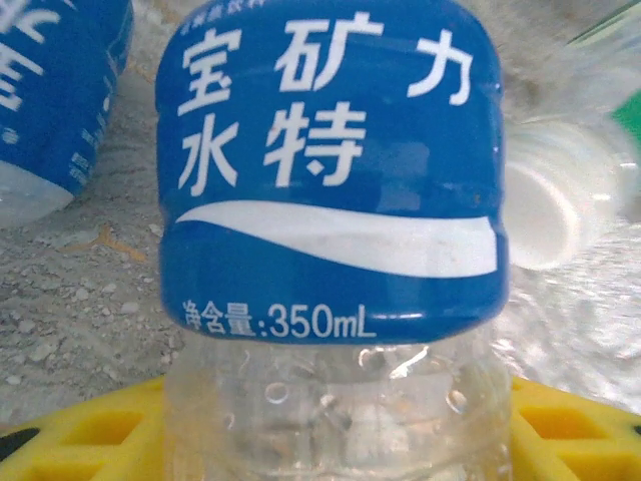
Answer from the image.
> Depth to the blue label at (331, 170), please.
50 mm
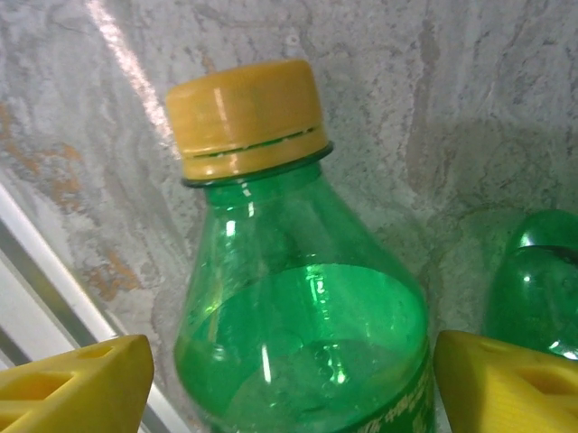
> Depth to the marbled grey table at (452, 73), please.
95 mm
